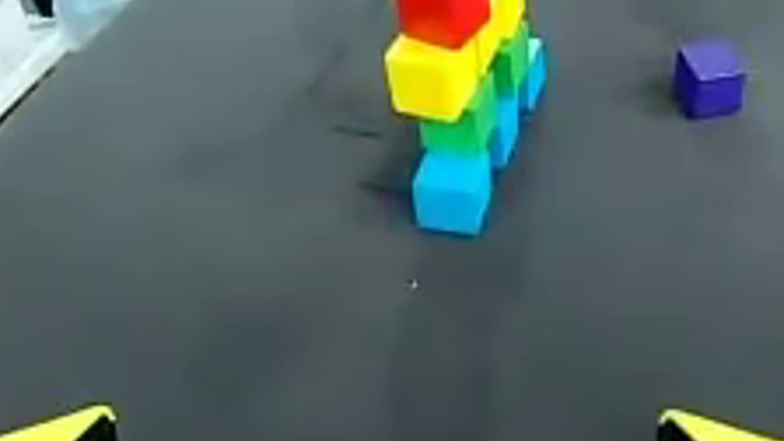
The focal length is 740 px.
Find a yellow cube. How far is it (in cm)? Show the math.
Pixel: (432, 82)
Edge pixels: (390, 78), (481, 78)
Apparent size = 481 − 390 = 91 px
Physical size ≈ 4.1 cm
Depth = focal length × physical size / apparent size = 740 × 4.1 / 91 = 33.3 cm
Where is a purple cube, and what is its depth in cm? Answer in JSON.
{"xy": [712, 75], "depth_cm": 36.8}
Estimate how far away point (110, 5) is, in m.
1.499
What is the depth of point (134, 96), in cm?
48.7
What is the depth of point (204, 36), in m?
0.526
